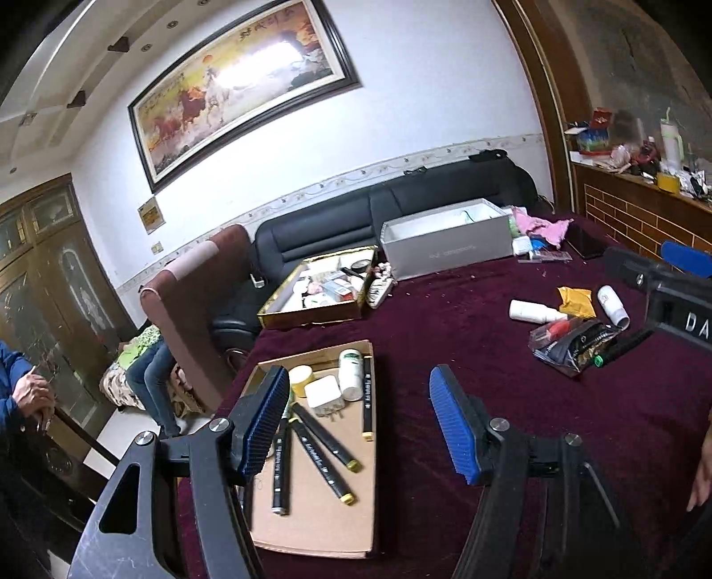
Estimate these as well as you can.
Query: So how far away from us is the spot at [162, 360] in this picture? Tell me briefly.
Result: Looks like 1270 millimeters.
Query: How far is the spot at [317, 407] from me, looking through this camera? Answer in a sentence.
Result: The spot at [317, 407] sits about 336 millimeters away.
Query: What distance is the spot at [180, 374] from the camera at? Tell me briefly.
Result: Somewhere near 1324 millimeters.
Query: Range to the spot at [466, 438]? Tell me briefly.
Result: Looks like 70 millimeters.
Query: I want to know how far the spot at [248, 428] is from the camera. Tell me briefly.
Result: Around 73 millimeters.
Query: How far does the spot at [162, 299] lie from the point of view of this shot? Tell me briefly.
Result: Depth: 1070 millimeters.
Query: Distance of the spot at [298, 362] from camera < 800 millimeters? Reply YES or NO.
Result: YES
